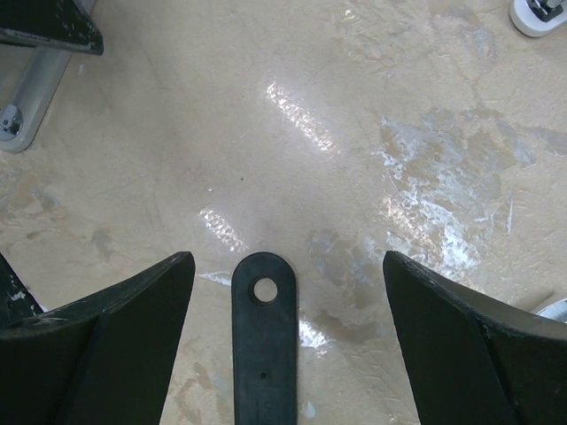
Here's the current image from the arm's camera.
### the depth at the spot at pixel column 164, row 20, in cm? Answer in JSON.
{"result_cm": 25.4}

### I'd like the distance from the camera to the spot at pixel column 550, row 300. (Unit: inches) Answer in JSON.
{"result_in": 7.7}

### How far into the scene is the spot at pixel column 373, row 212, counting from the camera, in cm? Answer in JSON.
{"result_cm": 21.8}

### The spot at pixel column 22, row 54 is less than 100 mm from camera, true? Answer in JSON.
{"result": false}

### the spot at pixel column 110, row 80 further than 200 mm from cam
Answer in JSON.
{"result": true}

